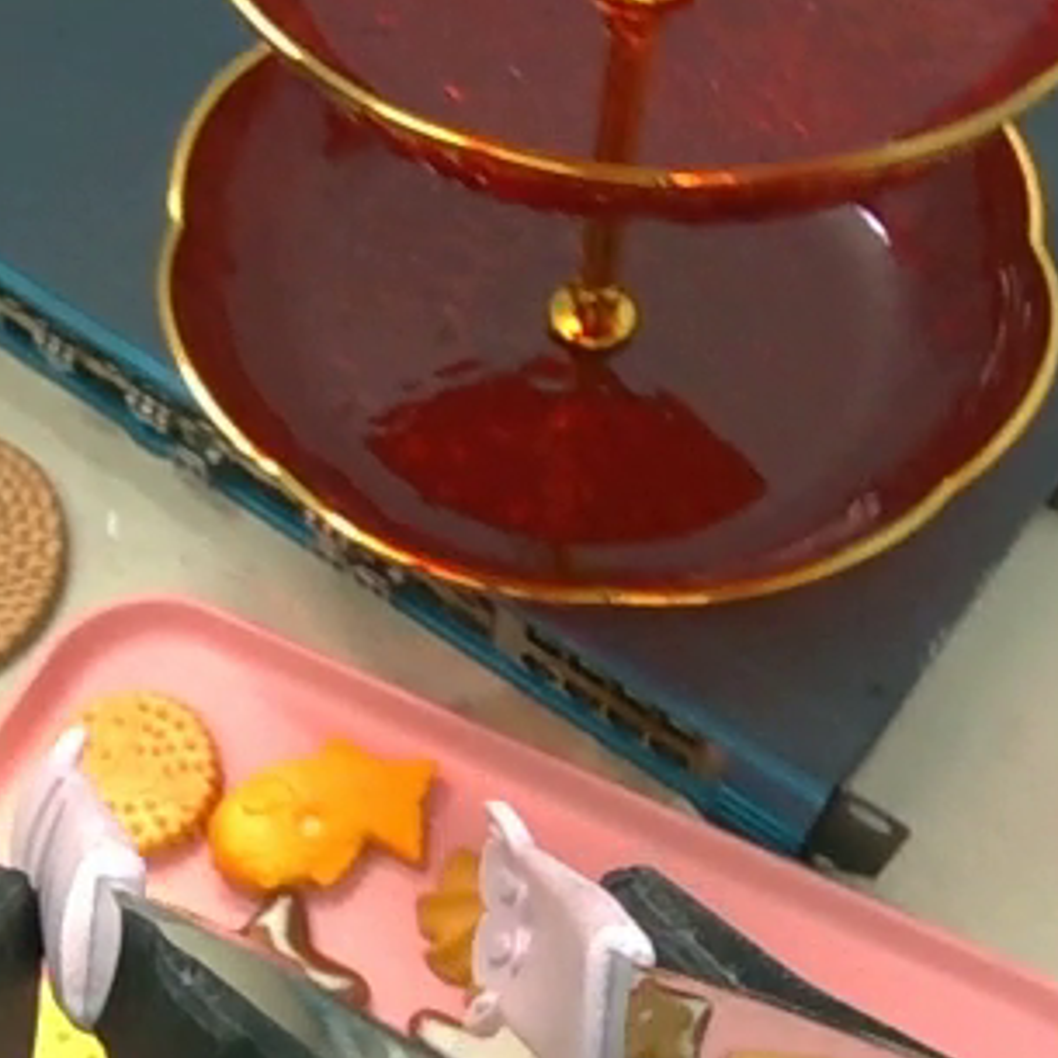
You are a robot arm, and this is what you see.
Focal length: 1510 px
Suppose a camera move to centre the orange fish is too small. Which side of centre will the orange fish still be on, right or left?
left
Does the orange fish come after or before the image centre in a left-to-right scan?
before
